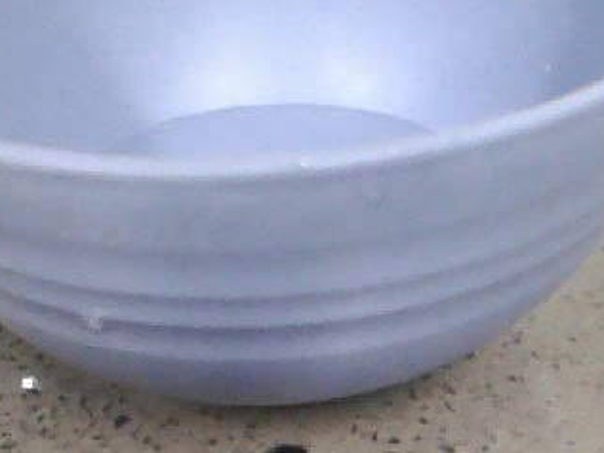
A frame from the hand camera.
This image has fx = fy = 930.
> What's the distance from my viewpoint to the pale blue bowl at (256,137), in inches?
Around 9.2in.
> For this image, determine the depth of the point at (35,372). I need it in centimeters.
Around 18.3cm.
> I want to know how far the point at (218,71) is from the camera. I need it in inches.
Around 9.6in.
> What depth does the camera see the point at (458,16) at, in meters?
Around 0.219m.
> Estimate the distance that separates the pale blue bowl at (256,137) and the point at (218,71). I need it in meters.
Around 0.024m.
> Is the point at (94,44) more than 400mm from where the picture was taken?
No.
